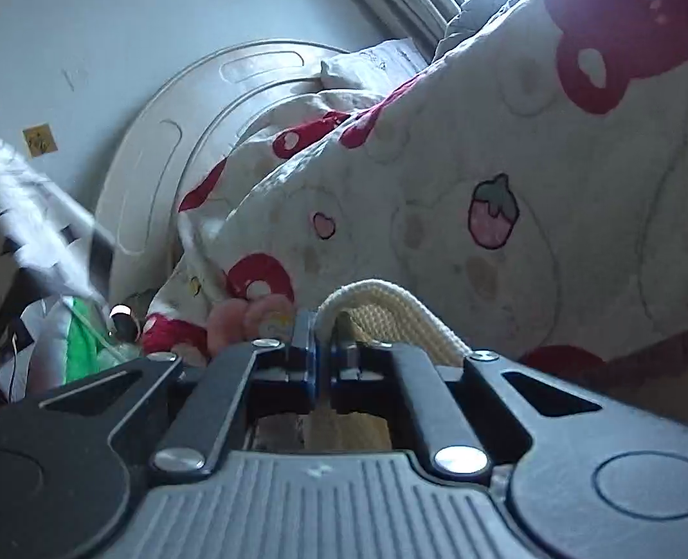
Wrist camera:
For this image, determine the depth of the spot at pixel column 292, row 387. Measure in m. 0.103 m
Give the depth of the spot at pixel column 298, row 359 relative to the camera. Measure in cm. 11.0 cm
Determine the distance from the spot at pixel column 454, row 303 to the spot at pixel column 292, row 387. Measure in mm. 481 mm
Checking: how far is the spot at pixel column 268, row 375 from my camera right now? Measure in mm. 103 mm
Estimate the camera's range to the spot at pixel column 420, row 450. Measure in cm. 7.0 cm
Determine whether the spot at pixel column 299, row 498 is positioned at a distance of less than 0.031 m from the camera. no
